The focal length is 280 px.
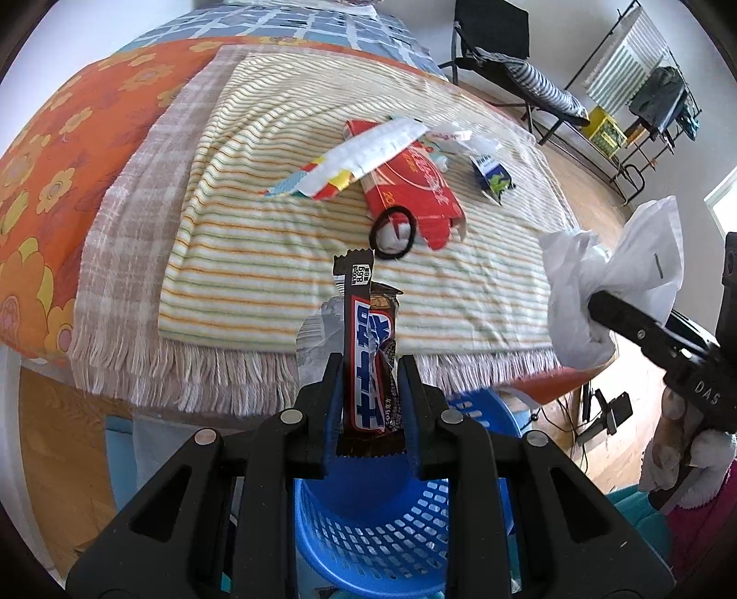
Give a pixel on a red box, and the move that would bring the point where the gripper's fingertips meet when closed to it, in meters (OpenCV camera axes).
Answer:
[410,194], offset (0.034, -0.114, 0.093)

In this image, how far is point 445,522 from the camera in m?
0.267

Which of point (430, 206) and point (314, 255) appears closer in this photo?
point (314, 255)

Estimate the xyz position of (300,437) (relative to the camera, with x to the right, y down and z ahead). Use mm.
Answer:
(-19, 41, 71)

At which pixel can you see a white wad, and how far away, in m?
[394, 231], 0.209 m

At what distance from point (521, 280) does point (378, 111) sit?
0.863 feet

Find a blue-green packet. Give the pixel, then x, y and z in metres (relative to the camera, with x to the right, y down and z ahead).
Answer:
(491,178), at (0.147, -0.136, 0.302)

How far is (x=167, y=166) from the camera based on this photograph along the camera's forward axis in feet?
0.610

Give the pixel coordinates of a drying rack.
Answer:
(673, 57)

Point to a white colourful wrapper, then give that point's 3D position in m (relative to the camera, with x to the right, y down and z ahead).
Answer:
(350,166), at (-0.014, -0.093, 0.199)

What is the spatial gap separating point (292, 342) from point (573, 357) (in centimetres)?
16.9

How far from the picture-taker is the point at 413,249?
0.229 meters

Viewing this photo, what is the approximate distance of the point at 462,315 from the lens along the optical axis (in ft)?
0.723

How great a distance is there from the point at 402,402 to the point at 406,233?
142mm

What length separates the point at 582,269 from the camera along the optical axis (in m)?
0.128

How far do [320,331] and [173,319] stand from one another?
4.02 inches

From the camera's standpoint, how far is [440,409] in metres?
0.082

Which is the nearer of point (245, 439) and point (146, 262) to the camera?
point (245, 439)

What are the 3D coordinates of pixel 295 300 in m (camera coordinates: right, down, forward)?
(-0.048, 0.006, 0.181)

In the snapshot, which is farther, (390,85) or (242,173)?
(390,85)

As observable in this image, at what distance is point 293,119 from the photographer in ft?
0.818

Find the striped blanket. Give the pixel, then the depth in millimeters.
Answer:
(258,240), 188 millimeters

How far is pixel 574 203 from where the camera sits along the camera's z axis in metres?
1.201
